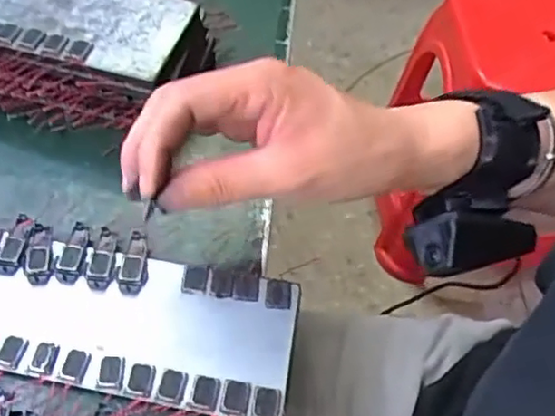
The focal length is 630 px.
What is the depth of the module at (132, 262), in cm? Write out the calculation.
Endpoints: (145, 235), (124, 294)
Physical size ≈ 3.6 cm
Apparent size = √((145 - 124)² + (294 - 235)²) = 63 px
Distance = focal length · physical size / apparent size = 630 · 3.6 / 63 = 36.0 cm
